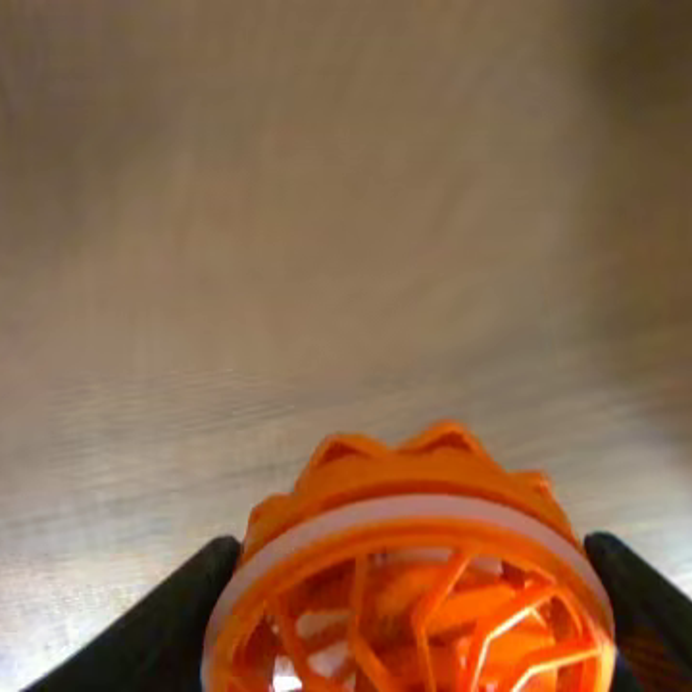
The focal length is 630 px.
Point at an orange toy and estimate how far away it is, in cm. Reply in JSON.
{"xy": [414, 585], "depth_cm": 7.2}
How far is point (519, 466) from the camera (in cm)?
22.5
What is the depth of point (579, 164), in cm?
20.4
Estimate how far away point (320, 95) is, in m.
0.195
